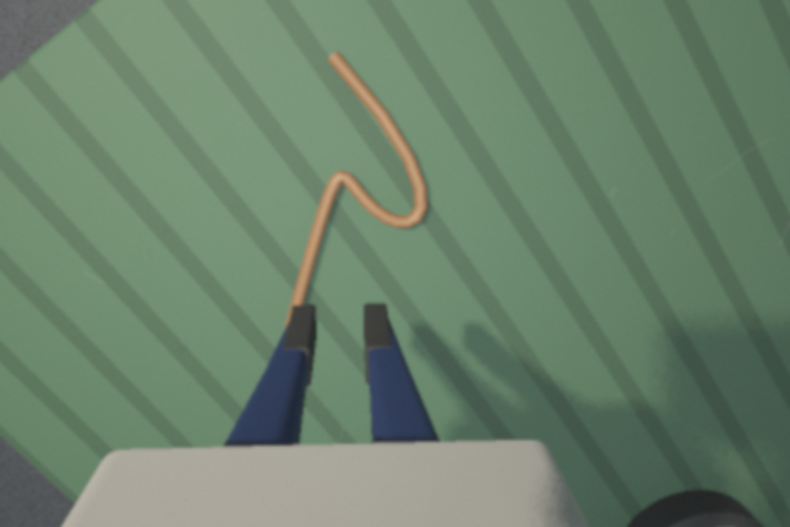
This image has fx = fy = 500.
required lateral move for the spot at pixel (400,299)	right
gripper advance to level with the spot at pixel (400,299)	0.08 m
